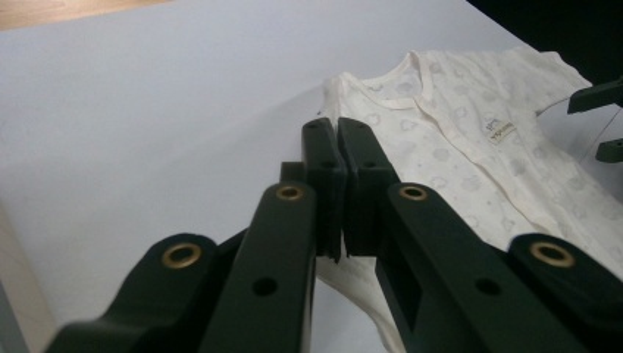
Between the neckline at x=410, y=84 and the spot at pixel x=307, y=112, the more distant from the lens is the neckline at x=410, y=84.
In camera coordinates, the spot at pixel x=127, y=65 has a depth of 11 inches.
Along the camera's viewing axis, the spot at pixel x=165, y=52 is 11 inches out.
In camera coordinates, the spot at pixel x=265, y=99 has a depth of 11 inches.
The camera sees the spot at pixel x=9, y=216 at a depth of 7 inches.
